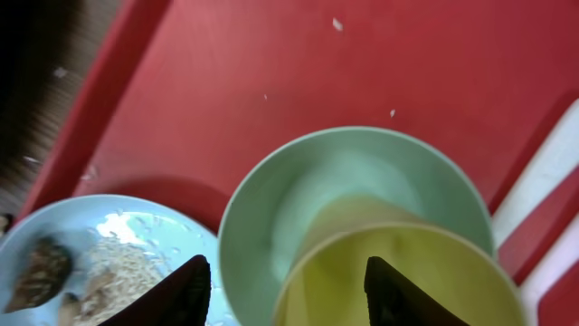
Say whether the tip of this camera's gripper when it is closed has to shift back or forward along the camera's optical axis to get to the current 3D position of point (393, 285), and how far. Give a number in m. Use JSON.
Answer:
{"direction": "back", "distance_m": 0.023}

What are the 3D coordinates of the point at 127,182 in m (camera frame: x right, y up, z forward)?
(-0.100, -0.013, 0.183)

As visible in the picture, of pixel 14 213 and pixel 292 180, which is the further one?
pixel 14 213

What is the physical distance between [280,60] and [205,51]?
4.4 cm

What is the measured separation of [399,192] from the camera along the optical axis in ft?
0.542

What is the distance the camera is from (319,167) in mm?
165

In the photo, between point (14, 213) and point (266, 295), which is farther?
point (14, 213)

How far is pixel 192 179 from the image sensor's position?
17.9 cm

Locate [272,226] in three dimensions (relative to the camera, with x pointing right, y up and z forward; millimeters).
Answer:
(-8, -38, 170)

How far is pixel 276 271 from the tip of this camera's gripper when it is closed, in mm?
85

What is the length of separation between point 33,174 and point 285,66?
0.175m

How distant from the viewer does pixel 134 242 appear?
179 mm

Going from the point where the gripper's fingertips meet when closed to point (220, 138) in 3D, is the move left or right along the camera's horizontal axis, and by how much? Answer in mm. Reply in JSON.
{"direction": "left", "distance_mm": 39}

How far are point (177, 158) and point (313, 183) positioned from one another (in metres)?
0.083

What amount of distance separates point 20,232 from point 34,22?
0.126 m

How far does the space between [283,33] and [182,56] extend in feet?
0.200

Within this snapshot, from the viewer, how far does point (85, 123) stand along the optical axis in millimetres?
172

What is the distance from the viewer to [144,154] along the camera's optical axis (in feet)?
0.591

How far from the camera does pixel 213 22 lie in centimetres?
16.8

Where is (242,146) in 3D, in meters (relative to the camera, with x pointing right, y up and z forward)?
(-0.027, 0.009, 0.174)

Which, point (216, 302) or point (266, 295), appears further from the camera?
point (216, 302)

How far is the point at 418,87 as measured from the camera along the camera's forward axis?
16.3cm

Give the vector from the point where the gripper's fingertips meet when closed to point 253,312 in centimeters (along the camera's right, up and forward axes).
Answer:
(-1.6, -3.9, 4.9)

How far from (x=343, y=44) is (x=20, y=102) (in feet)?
0.663

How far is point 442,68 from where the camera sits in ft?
0.528
